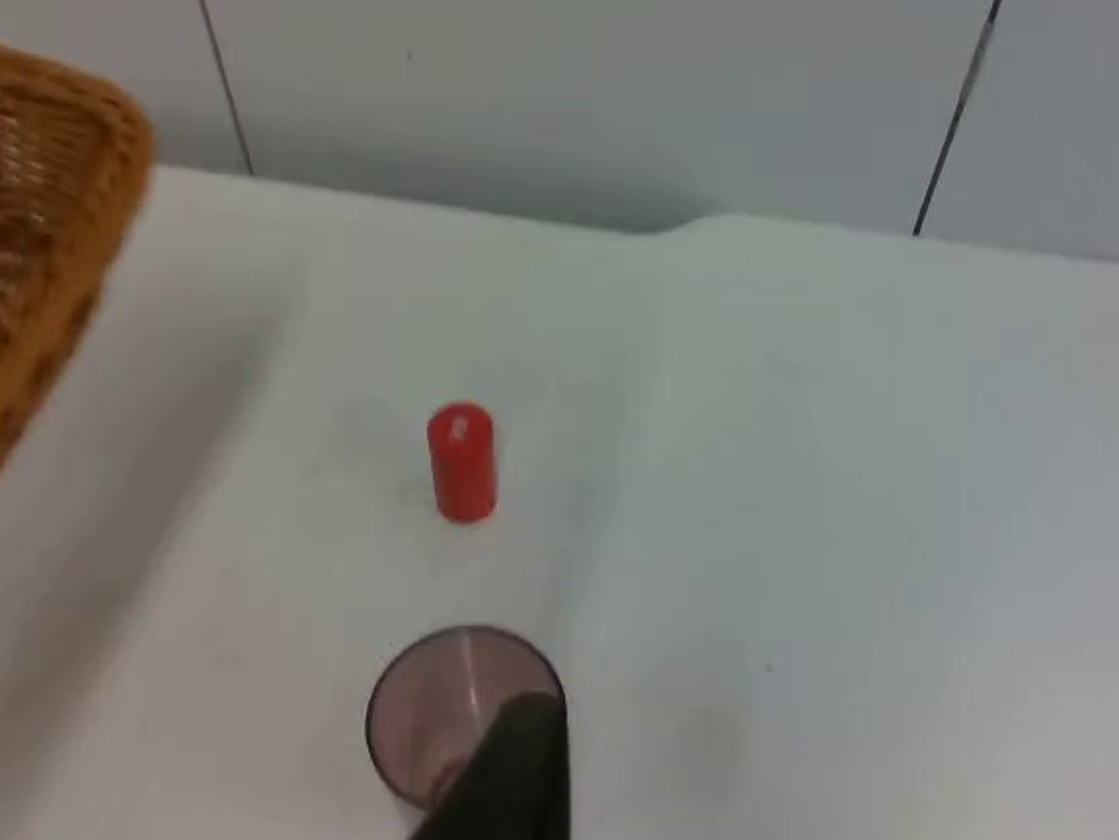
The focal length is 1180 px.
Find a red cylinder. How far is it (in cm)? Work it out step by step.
Position in the image: (461, 427)
Edge pixels: (431, 465), (493, 460)
Span in pixels = √((493 − 431)² + (465 − 460)²) = 62 px
Real span ≈ 2.8 cm
Depth = focal length × real span ÷ span in pixels = 1180 × 2.8 ÷ 62 = 53.3 cm
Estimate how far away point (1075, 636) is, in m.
0.549
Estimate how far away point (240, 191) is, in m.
0.694
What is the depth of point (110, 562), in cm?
54.8
